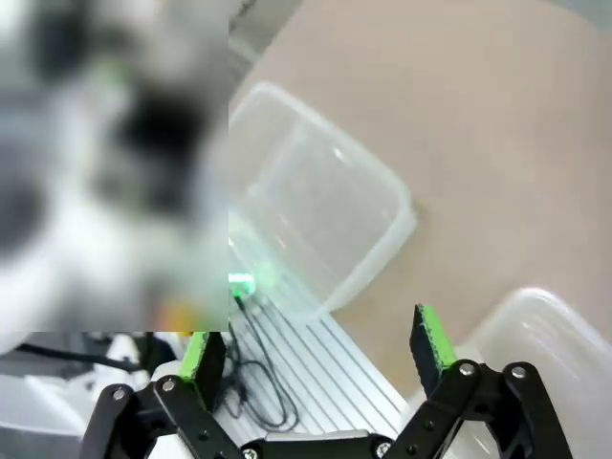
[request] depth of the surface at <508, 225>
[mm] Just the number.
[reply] 365
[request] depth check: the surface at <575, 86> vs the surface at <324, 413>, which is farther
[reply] surface at <324, 413>
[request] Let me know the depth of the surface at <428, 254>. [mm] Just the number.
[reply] 416
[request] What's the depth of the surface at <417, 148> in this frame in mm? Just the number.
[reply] 448
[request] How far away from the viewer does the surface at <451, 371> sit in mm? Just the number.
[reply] 101
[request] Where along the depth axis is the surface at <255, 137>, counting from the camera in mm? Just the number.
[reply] 632
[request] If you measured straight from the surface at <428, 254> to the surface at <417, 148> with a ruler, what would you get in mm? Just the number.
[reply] 146
